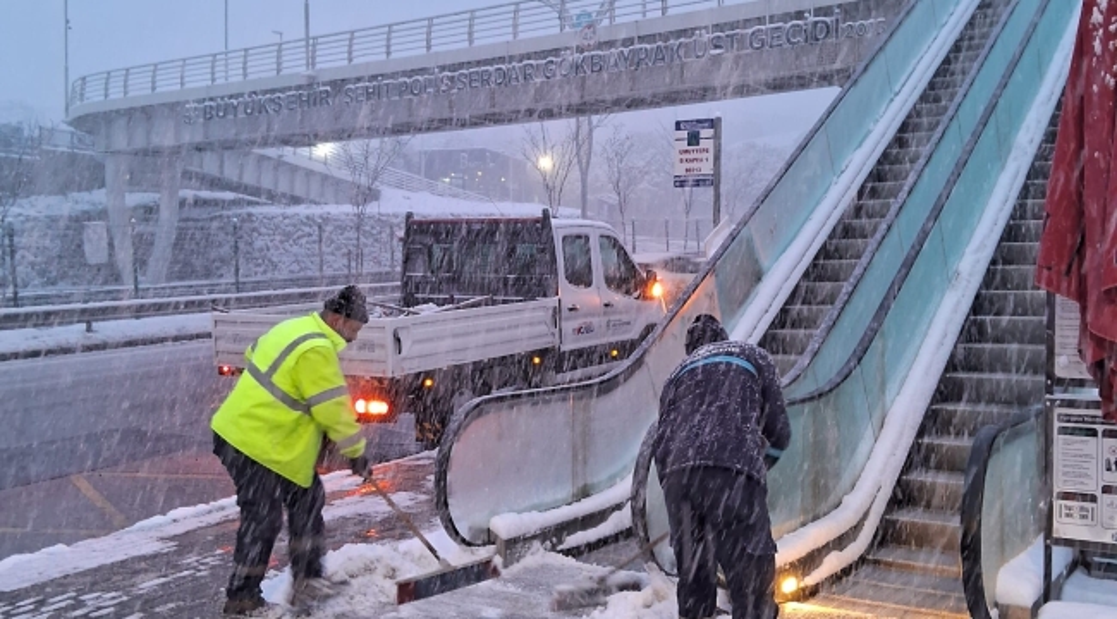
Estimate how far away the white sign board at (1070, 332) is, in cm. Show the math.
Opposite edges: (1071, 299), (1072, 379)
True size ≈ 33.7 cm
Size in the image = √((1072 - 1071)² + (379 - 299)²) = 80 px
Focal length ≈ 1050 px
Depth = focal length · true size / size in the image = 1050 · 33.7 / 80 = 442.3 cm
